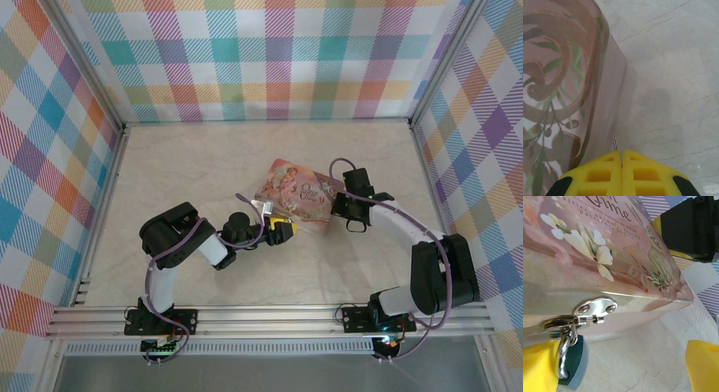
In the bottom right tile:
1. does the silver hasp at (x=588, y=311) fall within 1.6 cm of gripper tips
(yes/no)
No.
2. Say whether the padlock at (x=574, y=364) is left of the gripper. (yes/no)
Yes.
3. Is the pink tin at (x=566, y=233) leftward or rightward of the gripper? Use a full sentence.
To bring the tool in line with the pink tin at (x=566, y=233), nudge it left.
